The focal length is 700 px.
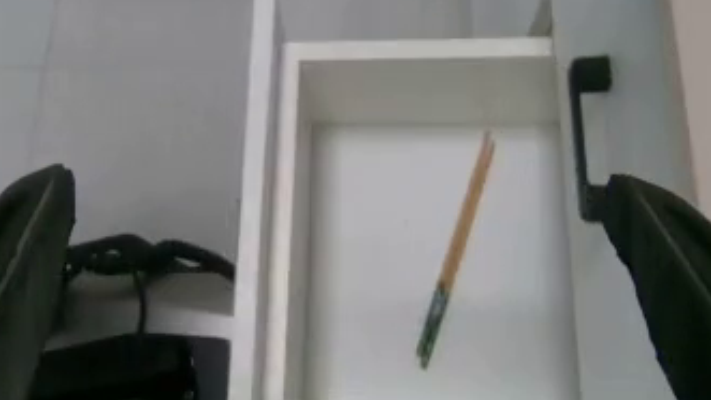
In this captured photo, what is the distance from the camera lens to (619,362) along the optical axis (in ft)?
1.328

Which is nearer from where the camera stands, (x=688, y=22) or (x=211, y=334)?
(x=688, y=22)

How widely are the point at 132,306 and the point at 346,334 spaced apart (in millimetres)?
325

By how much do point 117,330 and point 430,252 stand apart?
420 millimetres

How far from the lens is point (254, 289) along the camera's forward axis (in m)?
0.541

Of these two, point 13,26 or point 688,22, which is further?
point 13,26

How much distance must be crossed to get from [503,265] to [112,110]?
2.684 feet

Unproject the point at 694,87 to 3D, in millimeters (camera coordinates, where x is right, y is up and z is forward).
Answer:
(146, 49, 319)

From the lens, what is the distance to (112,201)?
1.194 metres

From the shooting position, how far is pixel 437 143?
2.459 feet

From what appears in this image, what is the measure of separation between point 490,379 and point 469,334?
47 mm

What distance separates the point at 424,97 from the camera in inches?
26.80

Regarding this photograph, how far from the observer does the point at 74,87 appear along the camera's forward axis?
4.156ft

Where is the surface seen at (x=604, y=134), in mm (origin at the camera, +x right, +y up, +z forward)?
(143, 38, 424)

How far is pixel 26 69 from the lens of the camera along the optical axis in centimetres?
128.7

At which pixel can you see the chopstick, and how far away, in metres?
(454, 250), 0.730 metres

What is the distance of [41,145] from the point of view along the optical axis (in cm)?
123.9

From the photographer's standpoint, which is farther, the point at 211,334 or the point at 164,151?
the point at 164,151
